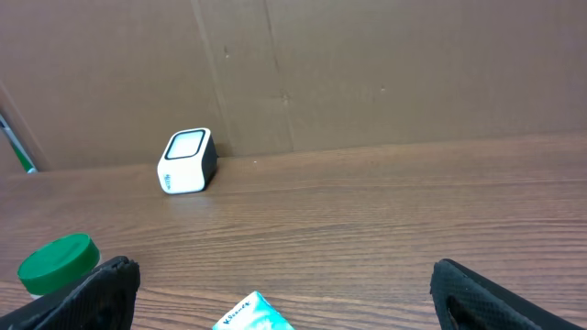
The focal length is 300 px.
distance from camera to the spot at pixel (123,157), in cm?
The spot at pixel (123,157) is at a depth of 79.0 cm.
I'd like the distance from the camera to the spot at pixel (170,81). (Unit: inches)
In camera coordinates, the spot at pixel (170,81) has a depth of 25.8 in.
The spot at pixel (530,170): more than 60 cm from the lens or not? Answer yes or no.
no
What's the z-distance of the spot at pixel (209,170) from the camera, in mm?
The spot at pixel (209,170) appears at a camera distance of 595 mm.
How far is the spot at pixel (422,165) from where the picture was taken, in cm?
Seen from the camera, the spot at pixel (422,165) lies at a depth of 51.0 cm.
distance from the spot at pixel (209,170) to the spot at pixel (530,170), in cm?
The vector from the spot at pixel (209,170) to the spot at pixel (530,170) has a length of 54.3 cm.
